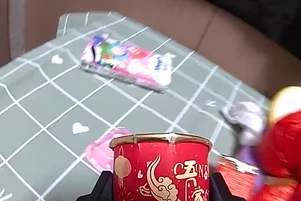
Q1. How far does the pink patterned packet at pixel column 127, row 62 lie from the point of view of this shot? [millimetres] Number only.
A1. 253

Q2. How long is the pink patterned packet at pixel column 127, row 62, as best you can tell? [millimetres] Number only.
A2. 112

